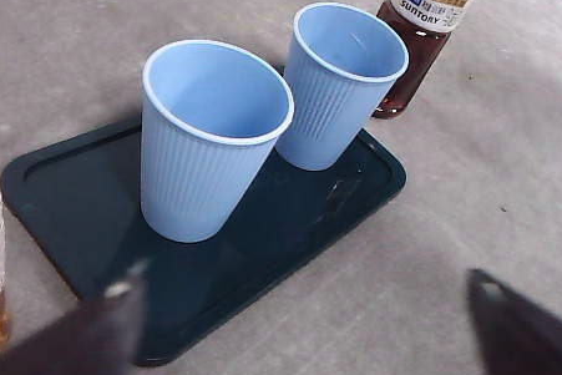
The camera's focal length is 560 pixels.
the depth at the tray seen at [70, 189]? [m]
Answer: It's 0.371 m away.
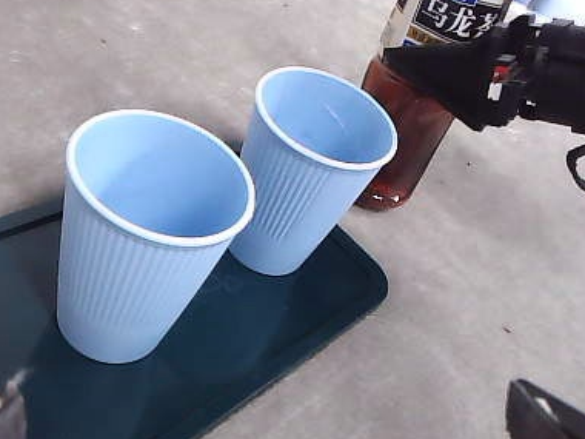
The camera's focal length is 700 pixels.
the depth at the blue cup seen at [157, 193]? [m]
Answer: It's 0.364 m away.
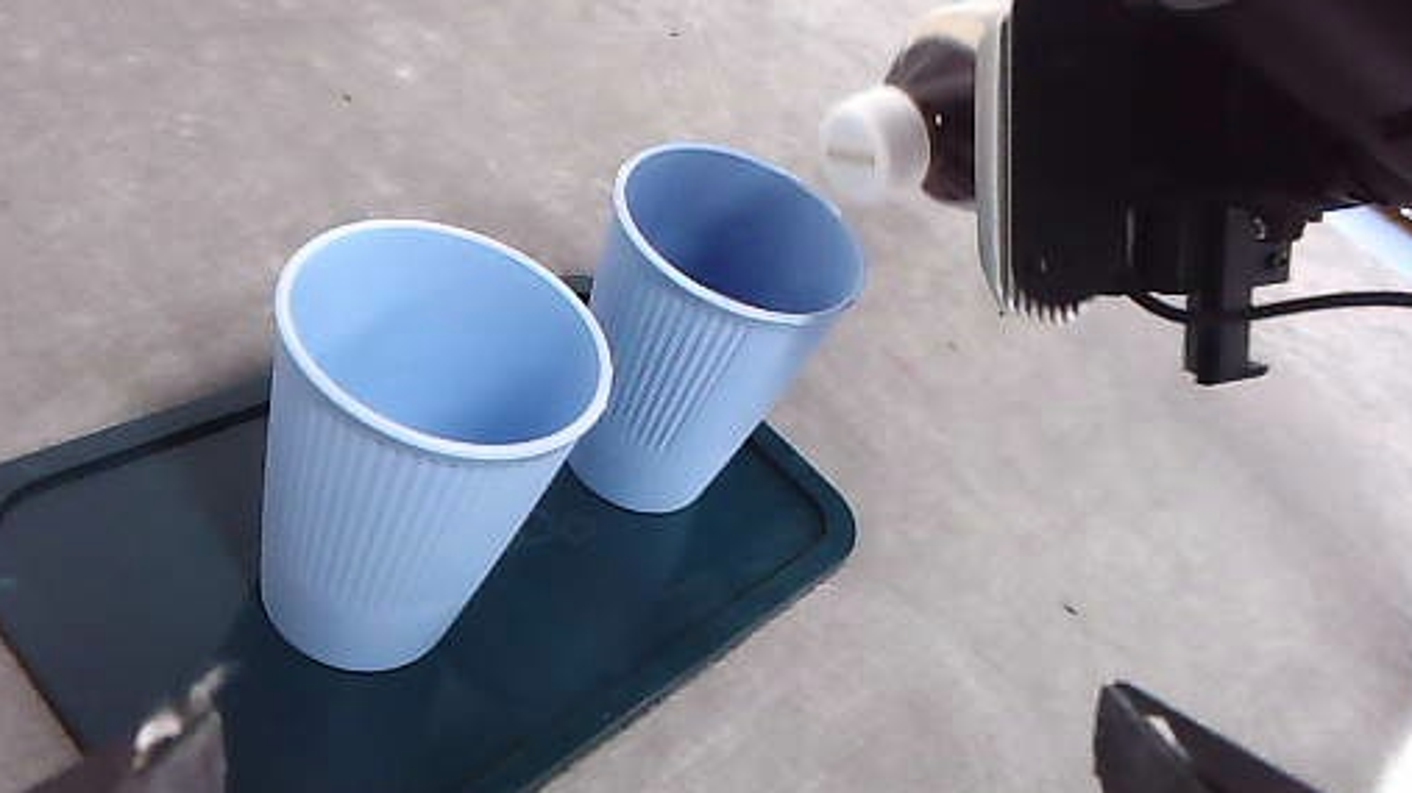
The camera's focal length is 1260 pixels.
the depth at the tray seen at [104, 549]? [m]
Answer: It's 0.367 m away.
